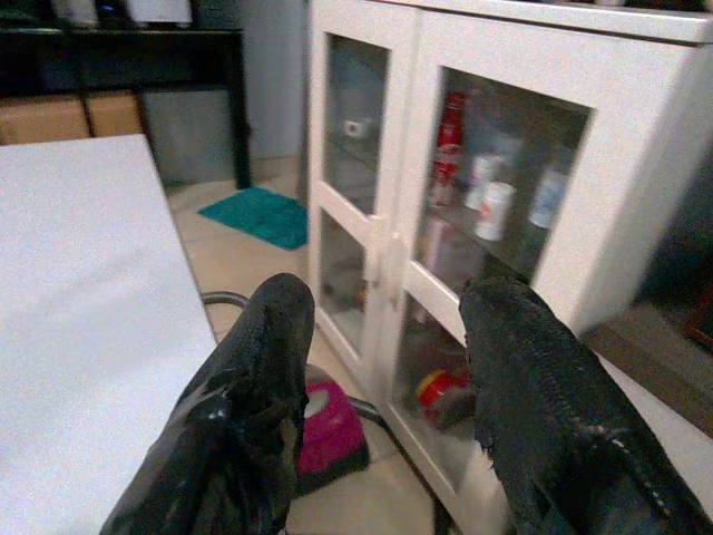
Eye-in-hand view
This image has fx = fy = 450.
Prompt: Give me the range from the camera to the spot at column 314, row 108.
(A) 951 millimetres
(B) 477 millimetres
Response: A

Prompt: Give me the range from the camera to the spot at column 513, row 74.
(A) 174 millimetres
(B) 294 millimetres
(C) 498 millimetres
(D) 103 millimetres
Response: C

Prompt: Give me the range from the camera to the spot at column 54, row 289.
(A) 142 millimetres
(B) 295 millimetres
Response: B

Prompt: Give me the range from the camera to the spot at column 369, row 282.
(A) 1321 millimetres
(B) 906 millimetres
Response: B

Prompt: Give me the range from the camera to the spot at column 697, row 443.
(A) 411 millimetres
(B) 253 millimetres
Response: A

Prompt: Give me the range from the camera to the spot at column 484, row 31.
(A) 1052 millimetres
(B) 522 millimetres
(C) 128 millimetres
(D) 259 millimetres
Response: B

